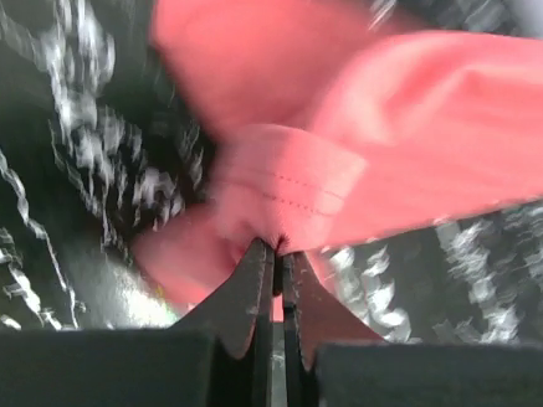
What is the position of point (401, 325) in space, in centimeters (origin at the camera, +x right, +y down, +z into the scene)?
(13.6, 12.8, 50.5)

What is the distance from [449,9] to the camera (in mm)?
577

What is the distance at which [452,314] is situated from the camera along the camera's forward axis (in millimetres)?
536

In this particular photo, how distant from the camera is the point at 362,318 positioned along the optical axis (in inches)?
19.06

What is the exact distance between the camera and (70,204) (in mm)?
378

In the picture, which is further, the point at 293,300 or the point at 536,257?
the point at 536,257

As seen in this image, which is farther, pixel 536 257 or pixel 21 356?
pixel 536 257

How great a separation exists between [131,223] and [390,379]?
0.38 meters

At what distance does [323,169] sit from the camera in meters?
0.13

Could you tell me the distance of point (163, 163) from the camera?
41.1 cm

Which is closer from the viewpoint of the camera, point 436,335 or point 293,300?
point 293,300

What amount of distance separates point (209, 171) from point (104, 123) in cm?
9.5

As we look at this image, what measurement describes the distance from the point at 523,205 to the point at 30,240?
0.56 metres

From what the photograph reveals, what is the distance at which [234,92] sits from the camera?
0.41 metres

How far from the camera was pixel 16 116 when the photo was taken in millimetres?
367

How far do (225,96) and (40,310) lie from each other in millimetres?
223

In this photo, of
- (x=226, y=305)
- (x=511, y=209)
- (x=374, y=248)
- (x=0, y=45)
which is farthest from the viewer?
(x=511, y=209)

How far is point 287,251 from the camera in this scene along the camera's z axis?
12.9 cm

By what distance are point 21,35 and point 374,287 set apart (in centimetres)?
38.7

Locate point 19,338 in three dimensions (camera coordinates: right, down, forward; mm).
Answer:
(-18, 10, 36)

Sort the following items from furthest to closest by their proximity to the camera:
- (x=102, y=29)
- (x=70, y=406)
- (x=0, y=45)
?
(x=102, y=29) → (x=0, y=45) → (x=70, y=406)

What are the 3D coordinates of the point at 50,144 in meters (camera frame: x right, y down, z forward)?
(-0.170, -0.046, 0.375)

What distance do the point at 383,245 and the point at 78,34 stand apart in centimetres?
34.6
